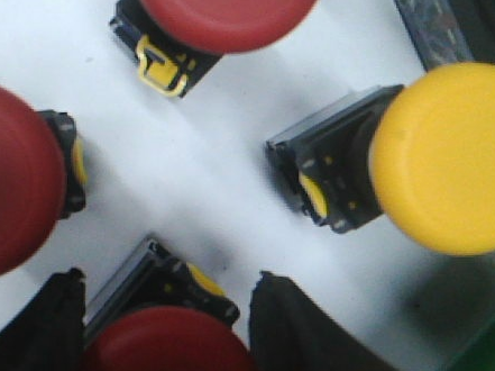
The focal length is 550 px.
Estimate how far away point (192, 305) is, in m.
0.16
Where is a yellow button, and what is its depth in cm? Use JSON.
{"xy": [449, 150], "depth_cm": 11.0}
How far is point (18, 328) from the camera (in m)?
0.10
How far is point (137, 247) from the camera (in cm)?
18.0
